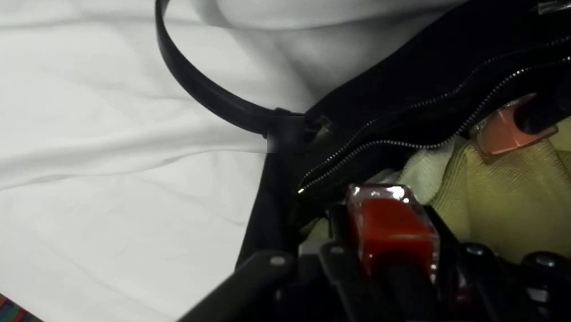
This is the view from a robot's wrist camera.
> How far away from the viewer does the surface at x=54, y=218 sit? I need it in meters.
0.439
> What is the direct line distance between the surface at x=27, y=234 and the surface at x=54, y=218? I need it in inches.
2.1
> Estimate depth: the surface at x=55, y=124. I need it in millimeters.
359
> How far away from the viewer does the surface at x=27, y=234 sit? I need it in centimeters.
46.4
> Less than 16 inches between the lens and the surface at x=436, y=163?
Yes
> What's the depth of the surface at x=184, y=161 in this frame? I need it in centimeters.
35.5
